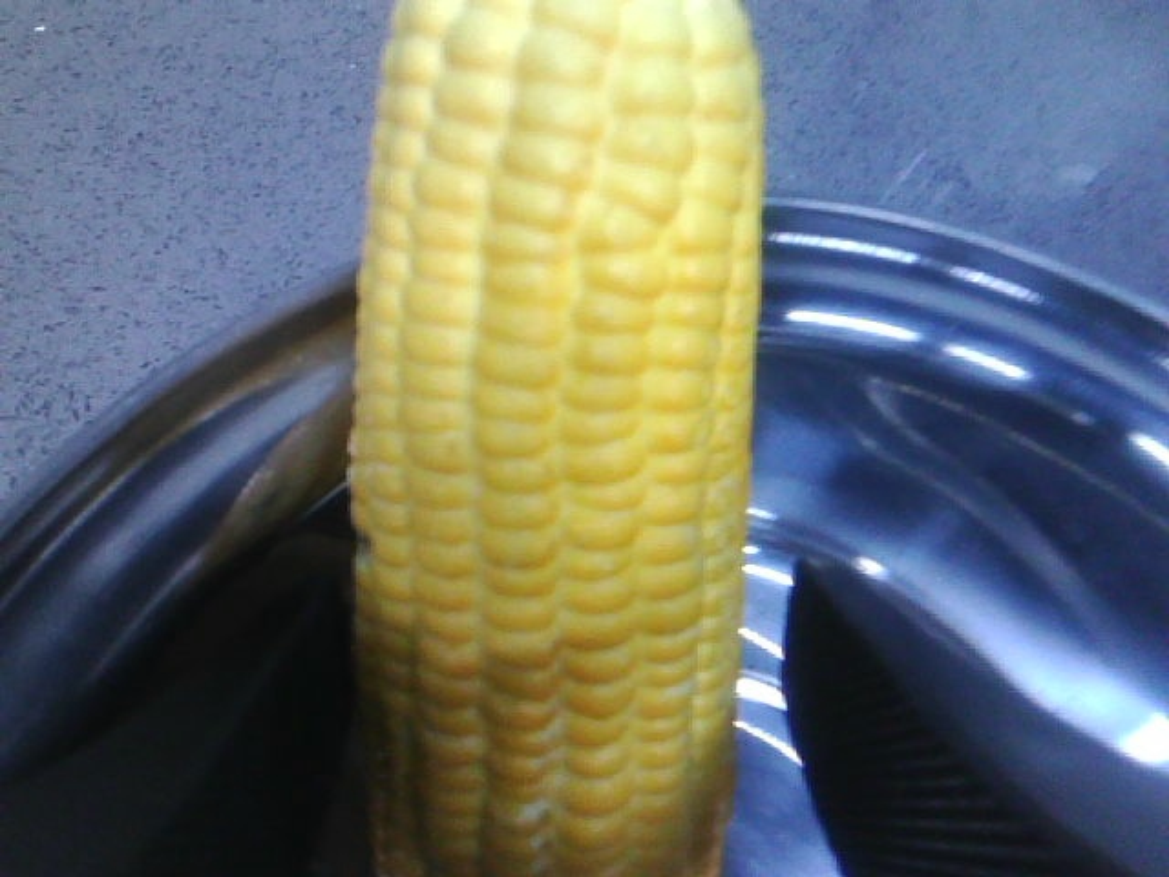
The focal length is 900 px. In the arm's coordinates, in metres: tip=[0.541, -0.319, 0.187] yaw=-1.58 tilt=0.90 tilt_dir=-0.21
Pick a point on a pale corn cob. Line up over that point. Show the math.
Pale corn cob: at (558, 284)
Spot straight below the gripper: (564, 624)
Error right in the image ≈ -0.014 m
Error up in the image ≈ 0.019 m
Image right, in the arm's axes = (cos(yaw), sin(yaw)) = (cos(-1.58), sin(-1.58)) = (-0.009, -1.000)
Image up, in the arm's axes = (-sin(yaw), cos(yaw)) = (1.000, -0.009)
Move = error right × image right + error up × image up = -0.014 × (-0.009, -1.000) + 0.019 × (1.000, -0.009) = (0.019, 0.014) m
Goal = tip + move = (0.541, -0.319) + (0.019, 0.014) = (0.560, -0.305) m
Distance to move = √(0.019² + 0.014²) = 0.024 m
Lined up before moving (within 0.02 m)? 0.024 ≥ 0.02, so no
